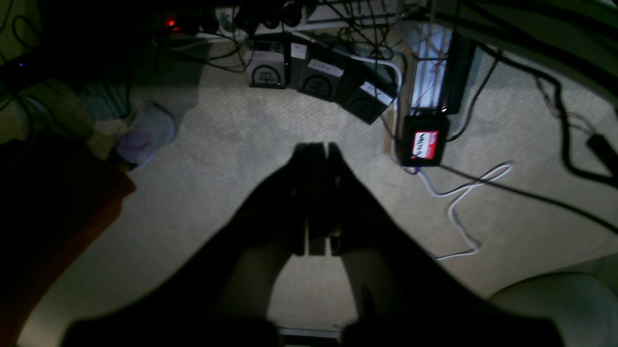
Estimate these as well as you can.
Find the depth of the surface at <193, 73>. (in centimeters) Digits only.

63.9

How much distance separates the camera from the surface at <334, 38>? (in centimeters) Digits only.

55.9

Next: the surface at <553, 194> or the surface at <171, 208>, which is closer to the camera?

surface at <553, 194>

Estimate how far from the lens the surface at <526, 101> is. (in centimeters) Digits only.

62.4

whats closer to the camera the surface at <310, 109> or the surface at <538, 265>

surface at <310, 109>

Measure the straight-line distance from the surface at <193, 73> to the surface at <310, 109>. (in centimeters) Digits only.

29.8

